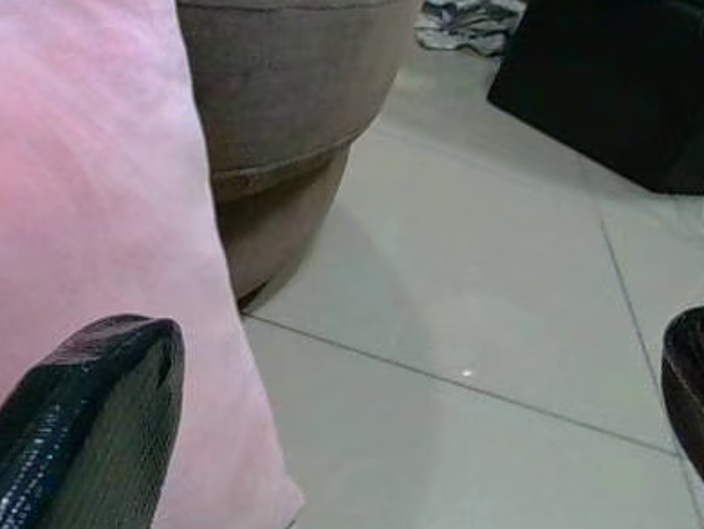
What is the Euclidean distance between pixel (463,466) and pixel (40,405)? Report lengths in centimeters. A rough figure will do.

Roughly 67 centimeters.

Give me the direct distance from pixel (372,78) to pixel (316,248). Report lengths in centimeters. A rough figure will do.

Roughly 31 centimeters.

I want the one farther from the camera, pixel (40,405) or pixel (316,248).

Pixel (316,248).

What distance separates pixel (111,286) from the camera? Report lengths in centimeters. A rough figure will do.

Roughly 32 centimeters.

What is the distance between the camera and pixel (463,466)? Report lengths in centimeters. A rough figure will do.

Roughly 70 centimeters.

